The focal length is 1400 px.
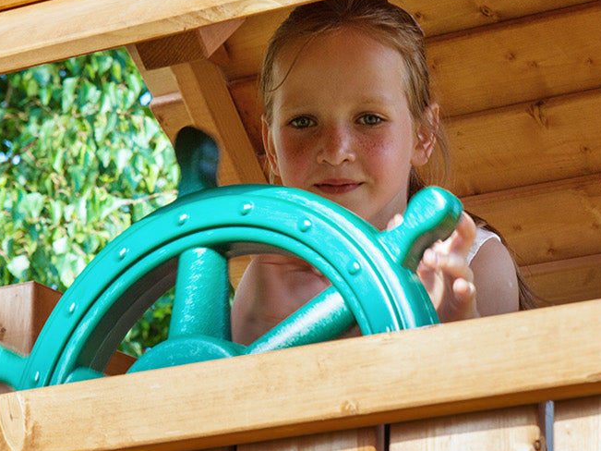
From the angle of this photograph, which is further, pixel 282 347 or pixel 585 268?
pixel 585 268

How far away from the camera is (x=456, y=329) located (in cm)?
131

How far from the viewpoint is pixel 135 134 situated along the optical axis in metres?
6.52

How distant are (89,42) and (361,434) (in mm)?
563

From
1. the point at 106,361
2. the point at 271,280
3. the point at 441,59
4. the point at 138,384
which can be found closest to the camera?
the point at 138,384

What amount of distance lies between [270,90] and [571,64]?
686 millimetres

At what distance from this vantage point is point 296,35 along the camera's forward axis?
253 centimetres

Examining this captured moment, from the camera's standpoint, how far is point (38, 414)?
149 cm

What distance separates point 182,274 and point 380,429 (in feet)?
1.65

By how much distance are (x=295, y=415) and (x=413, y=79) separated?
132 cm

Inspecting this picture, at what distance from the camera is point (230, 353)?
1.71 metres

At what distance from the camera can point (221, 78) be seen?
3.08 m

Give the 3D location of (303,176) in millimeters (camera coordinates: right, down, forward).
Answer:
(5, -86, 2438)

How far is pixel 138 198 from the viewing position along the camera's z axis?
6.50 m

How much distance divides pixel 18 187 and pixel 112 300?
4964 mm

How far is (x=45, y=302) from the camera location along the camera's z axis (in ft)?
9.93

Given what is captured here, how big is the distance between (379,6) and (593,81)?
1.85ft

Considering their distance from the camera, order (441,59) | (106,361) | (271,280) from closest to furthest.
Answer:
(106,361)
(271,280)
(441,59)

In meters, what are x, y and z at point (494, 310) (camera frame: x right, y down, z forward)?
(0.31, 0.14, 2.25)

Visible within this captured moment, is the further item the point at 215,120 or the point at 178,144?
the point at 215,120

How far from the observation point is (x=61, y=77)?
7140 mm

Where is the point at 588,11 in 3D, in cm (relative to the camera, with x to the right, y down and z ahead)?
(58, -43, 282)
